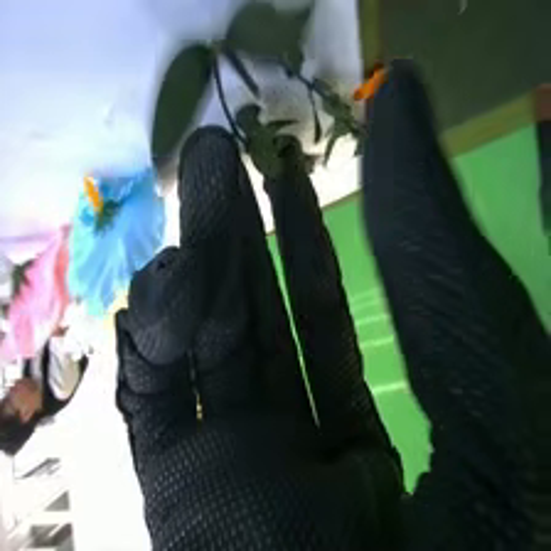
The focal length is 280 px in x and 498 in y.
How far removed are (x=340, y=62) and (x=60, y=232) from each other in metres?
0.146

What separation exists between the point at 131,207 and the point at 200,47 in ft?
0.198

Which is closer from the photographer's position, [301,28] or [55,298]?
[301,28]

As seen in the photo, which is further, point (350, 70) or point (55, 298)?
point (55, 298)

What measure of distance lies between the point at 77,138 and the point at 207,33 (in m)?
0.054

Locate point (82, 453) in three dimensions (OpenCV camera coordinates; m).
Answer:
(-1.955, 1.013, 2.750)

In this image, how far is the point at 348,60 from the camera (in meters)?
0.094

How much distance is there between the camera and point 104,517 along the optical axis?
2709mm

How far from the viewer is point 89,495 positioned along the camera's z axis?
8.984 ft

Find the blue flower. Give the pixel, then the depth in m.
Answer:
(121, 247), 0.112 m

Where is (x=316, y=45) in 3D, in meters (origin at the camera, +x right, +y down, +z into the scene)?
(0.012, -0.039, 0.085)

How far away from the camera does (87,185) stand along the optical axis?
0.112 metres

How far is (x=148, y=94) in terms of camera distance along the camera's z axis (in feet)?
0.277

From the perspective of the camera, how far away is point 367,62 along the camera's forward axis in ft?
0.323

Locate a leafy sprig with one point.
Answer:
(183, 102)

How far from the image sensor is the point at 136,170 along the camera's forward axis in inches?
4.58

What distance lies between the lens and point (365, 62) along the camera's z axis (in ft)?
0.321
